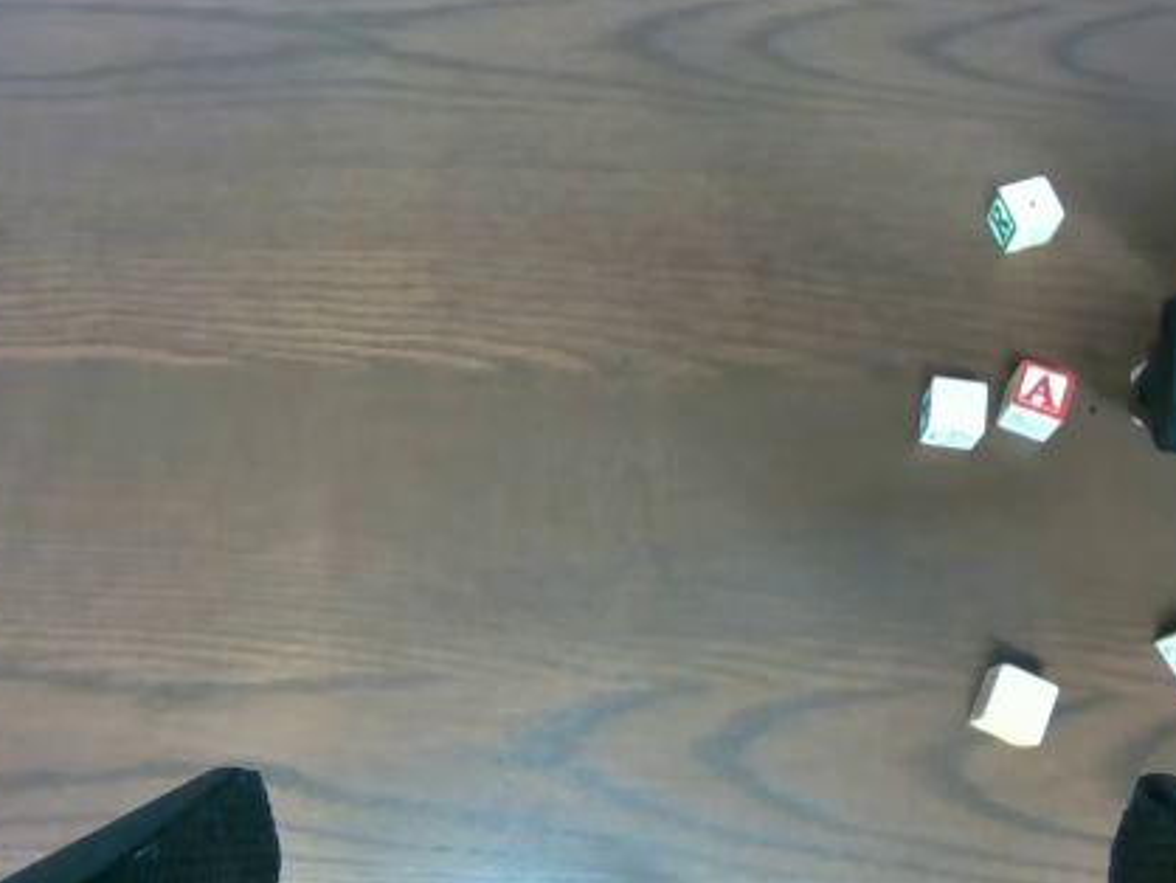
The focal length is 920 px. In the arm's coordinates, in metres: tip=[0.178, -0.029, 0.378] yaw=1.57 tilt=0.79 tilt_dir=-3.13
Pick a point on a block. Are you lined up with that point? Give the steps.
Block: pixel (1011, 707)
Where the gripper would land, going straight down: (683, 811)
Error right in the picture: about 0.161 m
Error up in the picture: about 0.050 m
Picture right, in the arm's axes = (cos(yaw), sin(yaw)) = (cos(1.57), sin(1.57)) = (0.001, 1.000)
Picture up, in the arm's axes = (-sin(yaw), cos(yaw)) = (-1.000, 0.001)
Move = error right * picture right + error up * picture up = 0.161 * (0.001, 1.000) + 0.050 * (-1.000, 0.001) = (-0.050, 0.161) m
Target = tip + move = (0.178, -0.029) + (-0.050, 0.161) = (0.128, 0.132) m
Distance to move = sqrt((-0.050)^2 + 0.161^2) = 0.169 m
Lined up (within 0.02 m)? 0.169 >= 0.02, so no
